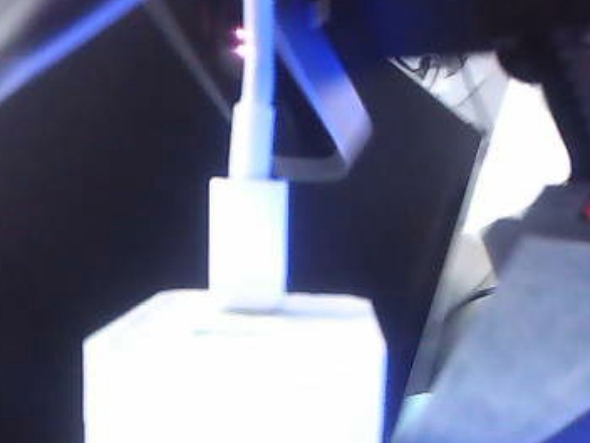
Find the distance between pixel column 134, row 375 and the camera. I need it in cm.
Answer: 7.6 centimetres.
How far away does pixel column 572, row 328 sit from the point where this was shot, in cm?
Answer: 12.1 centimetres.
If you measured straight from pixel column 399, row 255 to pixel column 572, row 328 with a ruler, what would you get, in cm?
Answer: 33.9 centimetres.
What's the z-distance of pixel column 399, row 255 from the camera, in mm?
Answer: 460 millimetres.
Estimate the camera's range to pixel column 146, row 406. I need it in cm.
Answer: 7.6 centimetres.
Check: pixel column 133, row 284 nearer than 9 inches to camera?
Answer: No.
